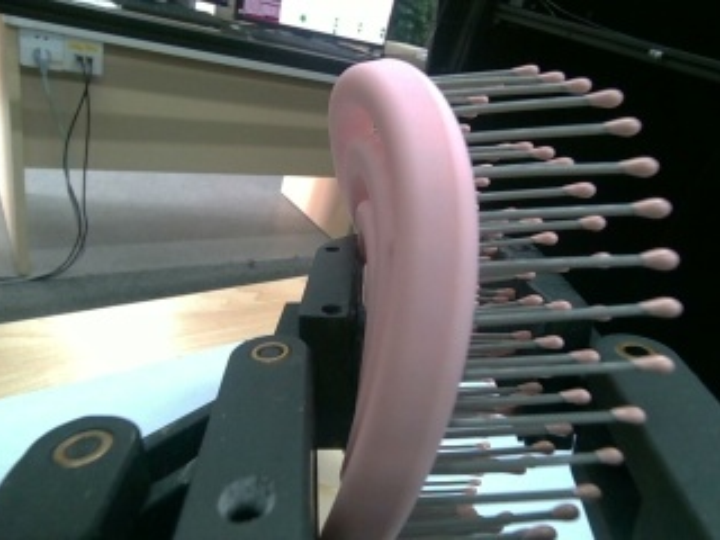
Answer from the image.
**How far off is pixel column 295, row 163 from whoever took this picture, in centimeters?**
180.9

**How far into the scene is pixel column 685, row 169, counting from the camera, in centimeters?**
109.0

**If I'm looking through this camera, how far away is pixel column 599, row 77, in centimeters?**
117.9

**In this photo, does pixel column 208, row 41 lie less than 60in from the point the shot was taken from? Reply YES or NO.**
YES

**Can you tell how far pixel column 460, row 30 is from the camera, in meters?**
1.336

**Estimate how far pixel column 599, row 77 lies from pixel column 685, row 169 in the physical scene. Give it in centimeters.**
30.3

